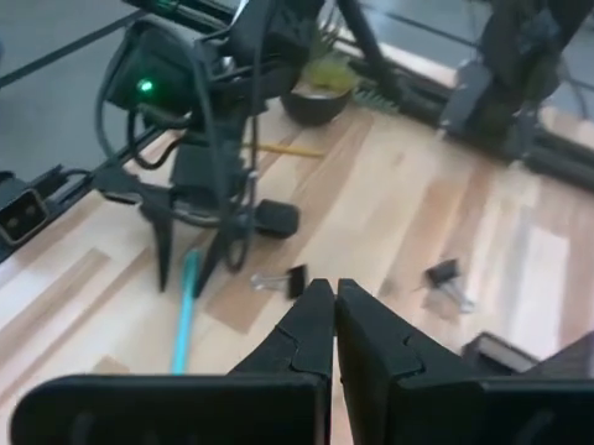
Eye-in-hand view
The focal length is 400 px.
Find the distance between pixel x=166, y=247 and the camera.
approximately 37.4 centimetres
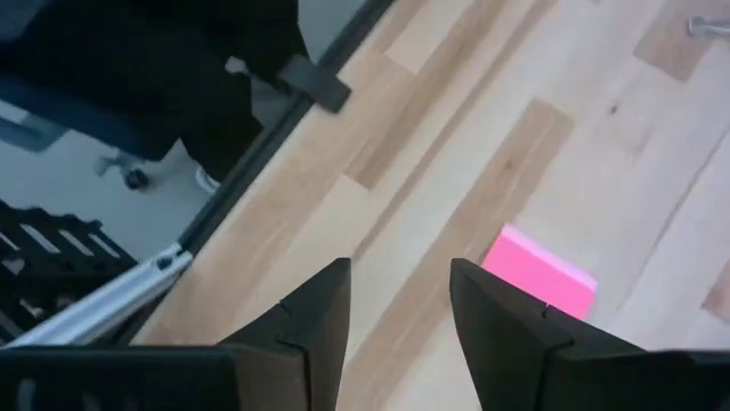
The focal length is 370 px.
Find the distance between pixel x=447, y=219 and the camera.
approximately 28.1 centimetres
